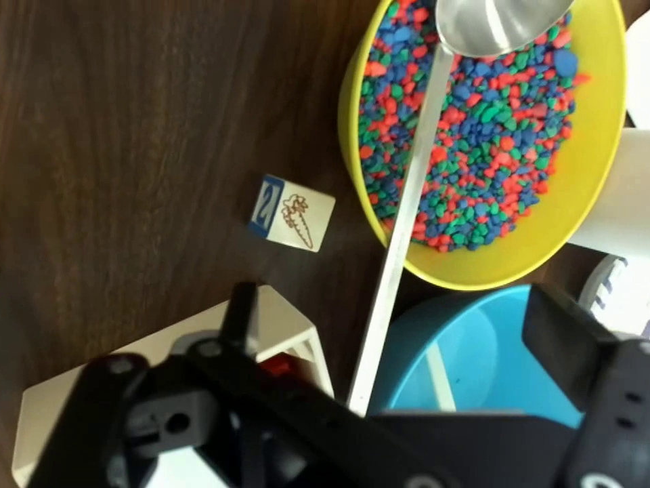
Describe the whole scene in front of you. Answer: I'm looking down at a dark wooden surface, with black gripper parts along the bottom of my view. On the right, a yellow bowl holds red, green and blue pebbles with a metal ladle resting across it, and a blue container sits below it. A small block with a carrot drawing lies near the middle, and a cream-coloured box-like object is at the lower left.
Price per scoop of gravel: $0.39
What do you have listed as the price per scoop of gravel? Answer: The price per scoop of gravel is $0.39.
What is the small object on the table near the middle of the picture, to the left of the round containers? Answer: A toy block
The spot at (x=33, y=318) and the spot at (x=517, y=133): which one is nearer to the camera? Use a full sentence. Answer: Depth-wise, of the spot at (x=33, y=318) and the spot at (x=517, y=133), the nearer is the spot at (x=33, y=318).
Along the viewing direction, how far away is the spot at (x=318, y=72) in centimeters? Use a full sentence. Answer: From the lens, the spot at (x=318, y=72) is about 26.4 centimeters away.
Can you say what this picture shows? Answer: It shows a wooden surface with a container of colourful pebbles, a long-handled metal spoon, a small block and an empty-looking blue container, with dark gripper parts in front.
The ladle at (x=402, y=230) is how far from the camera in centimeters? Use a full sentence. Answer: The camera depth at the ladle at (x=402, y=230) is 23.1 centimeters.
